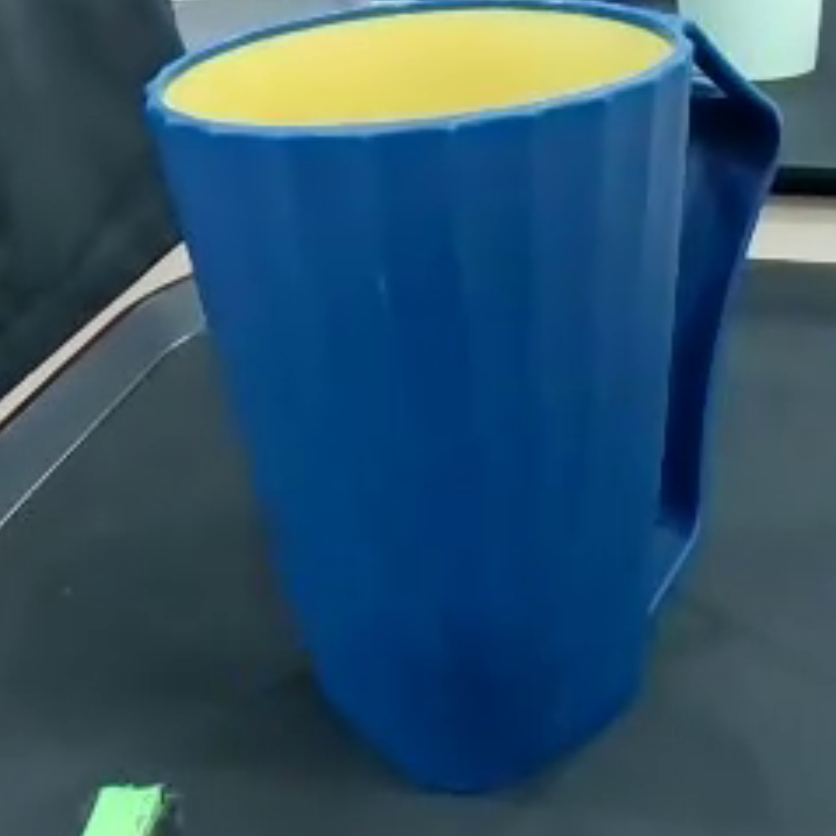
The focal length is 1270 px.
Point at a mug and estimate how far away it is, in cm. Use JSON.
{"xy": [463, 386], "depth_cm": 16.9}
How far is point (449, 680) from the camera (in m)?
0.199
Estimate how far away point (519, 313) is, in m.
0.165
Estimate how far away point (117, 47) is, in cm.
46.2
